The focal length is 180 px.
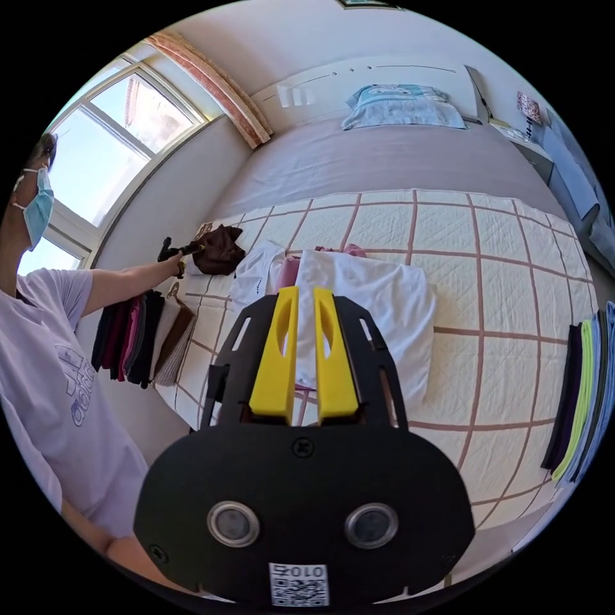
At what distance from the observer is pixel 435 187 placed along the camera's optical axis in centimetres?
38.0

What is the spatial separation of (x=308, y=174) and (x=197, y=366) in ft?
2.873

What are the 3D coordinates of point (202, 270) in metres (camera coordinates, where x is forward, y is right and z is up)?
(0.638, -0.423, 0.175)

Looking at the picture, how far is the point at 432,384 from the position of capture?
26.4 centimetres

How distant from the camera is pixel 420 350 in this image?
10.82 inches

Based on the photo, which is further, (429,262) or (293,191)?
(293,191)

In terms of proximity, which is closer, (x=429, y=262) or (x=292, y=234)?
(x=429, y=262)

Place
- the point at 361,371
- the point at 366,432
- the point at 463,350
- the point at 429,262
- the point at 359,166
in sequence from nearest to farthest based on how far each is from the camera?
the point at 366,432 < the point at 361,371 < the point at 463,350 < the point at 429,262 < the point at 359,166

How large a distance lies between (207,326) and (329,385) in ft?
2.050

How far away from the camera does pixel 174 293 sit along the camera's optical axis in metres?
0.786

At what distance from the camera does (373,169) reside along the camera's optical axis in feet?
1.648

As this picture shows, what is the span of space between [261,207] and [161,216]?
62.3cm

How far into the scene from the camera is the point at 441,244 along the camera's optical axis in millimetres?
332

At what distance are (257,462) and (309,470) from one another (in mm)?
15

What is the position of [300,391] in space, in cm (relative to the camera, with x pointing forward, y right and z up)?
(36.5, -1.6, -16.4)

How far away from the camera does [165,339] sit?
0.534 metres

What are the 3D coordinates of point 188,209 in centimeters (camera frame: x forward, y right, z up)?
(84.5, -73.1, 63.6)

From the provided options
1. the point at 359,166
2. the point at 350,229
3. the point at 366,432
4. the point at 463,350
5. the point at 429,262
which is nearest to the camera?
the point at 366,432

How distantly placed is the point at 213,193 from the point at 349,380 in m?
1.388

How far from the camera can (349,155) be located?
59.1 centimetres

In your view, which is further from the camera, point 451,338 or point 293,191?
point 293,191

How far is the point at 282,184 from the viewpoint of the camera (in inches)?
27.36

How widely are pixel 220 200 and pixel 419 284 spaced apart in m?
1.230
